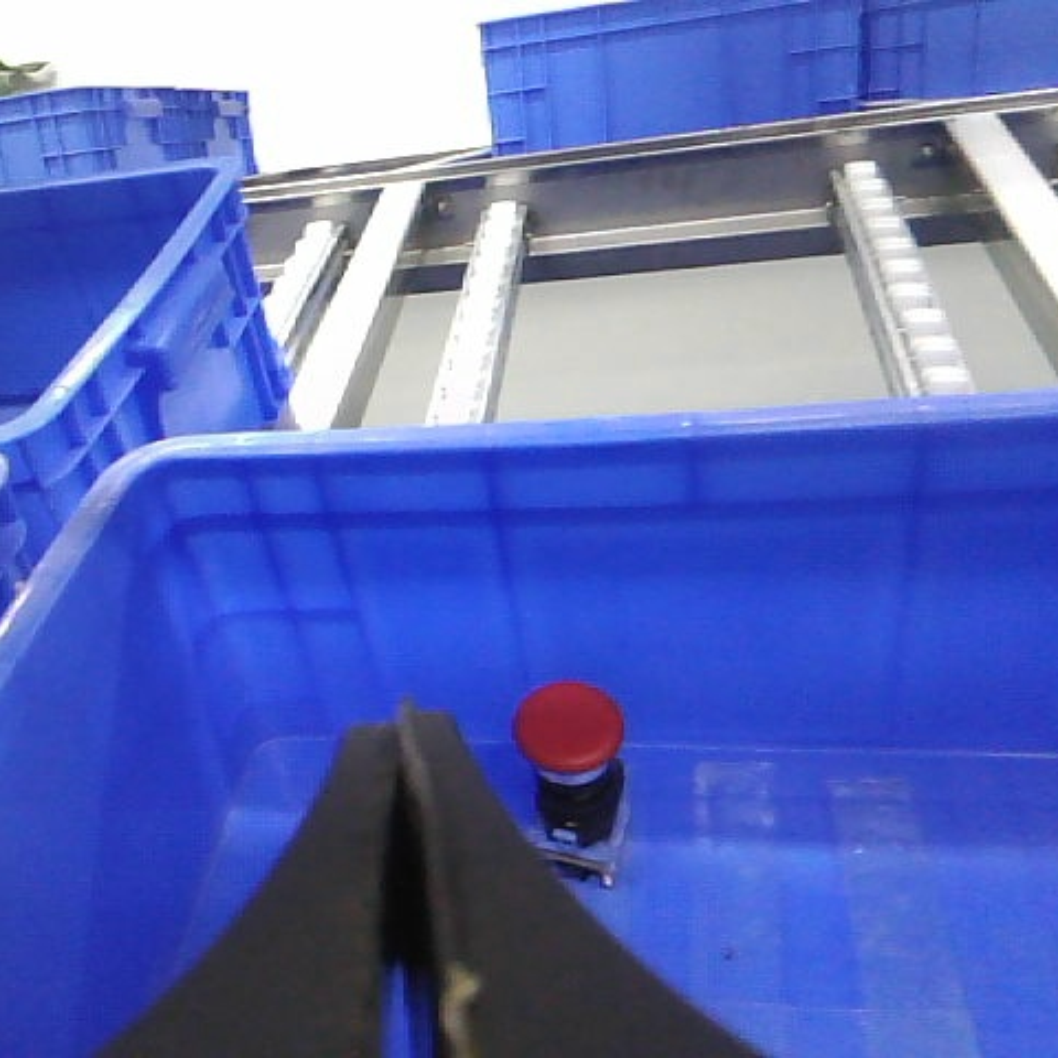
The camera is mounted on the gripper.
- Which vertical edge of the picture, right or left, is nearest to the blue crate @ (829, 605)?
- Right
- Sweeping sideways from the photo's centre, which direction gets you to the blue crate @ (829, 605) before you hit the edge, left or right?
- Right
